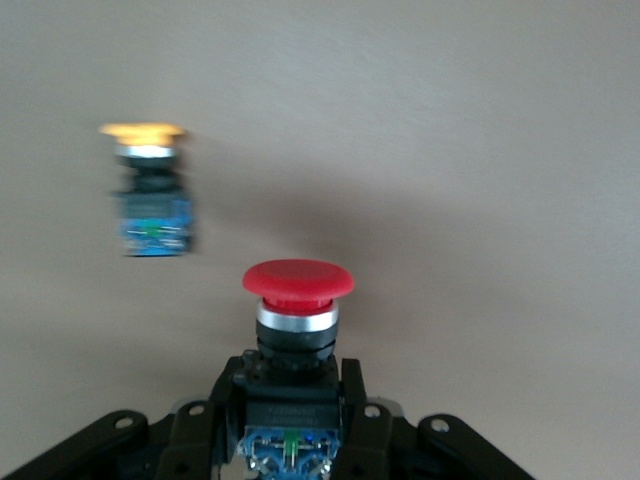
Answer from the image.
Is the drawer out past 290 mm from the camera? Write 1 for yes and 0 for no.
Not in view.

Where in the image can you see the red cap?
298,281

